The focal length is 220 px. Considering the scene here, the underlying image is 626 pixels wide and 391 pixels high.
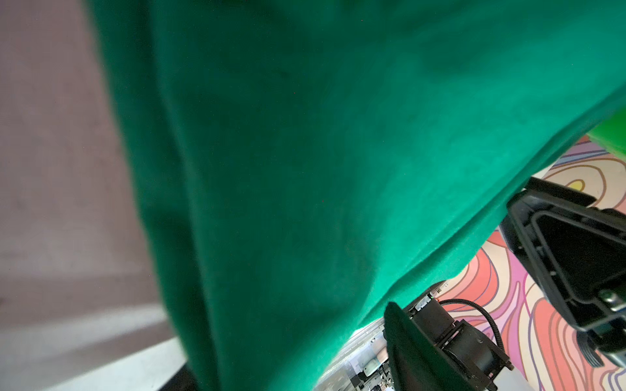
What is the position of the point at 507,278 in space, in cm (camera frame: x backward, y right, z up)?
(-58.6, 51.6, -21.5)

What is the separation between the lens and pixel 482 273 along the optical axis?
0.632 m

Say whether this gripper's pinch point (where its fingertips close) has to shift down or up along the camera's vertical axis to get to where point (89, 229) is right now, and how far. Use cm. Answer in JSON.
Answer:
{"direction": "up", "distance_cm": 4.4}

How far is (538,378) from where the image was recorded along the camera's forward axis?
55.0 centimetres

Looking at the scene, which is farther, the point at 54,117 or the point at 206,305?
the point at 206,305

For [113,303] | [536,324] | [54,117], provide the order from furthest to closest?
[536,324] > [113,303] > [54,117]

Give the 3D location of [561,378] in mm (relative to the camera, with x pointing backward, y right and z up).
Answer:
(-518, 585, -412)

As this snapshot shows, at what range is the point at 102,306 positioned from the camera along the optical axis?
58 millimetres

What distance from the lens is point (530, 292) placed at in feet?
1.808

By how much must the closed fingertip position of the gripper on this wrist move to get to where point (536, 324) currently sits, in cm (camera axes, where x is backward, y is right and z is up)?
(-45.2, 55.4, -25.7)

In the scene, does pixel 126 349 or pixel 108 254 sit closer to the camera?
pixel 108 254

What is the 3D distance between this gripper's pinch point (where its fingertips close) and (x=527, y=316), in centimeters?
75.7

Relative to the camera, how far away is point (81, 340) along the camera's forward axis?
0.061 m

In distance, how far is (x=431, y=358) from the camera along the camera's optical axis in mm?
73

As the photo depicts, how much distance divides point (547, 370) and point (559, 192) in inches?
29.32

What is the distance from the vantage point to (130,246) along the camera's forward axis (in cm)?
5.2

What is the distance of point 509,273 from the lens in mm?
583

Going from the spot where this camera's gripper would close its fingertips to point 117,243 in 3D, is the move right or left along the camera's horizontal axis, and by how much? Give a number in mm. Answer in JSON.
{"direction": "left", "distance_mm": 44}

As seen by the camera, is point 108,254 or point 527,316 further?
point 527,316

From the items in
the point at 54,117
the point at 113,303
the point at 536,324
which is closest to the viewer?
the point at 54,117

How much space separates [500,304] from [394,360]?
741 mm

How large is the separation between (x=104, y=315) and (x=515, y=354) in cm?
87.5

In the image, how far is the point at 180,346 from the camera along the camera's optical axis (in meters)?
0.075

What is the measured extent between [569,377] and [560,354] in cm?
4.7

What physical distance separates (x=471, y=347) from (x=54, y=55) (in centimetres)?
10.9

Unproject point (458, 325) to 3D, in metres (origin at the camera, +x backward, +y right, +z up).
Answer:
(-0.378, 0.248, -0.216)

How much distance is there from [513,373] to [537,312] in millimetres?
150
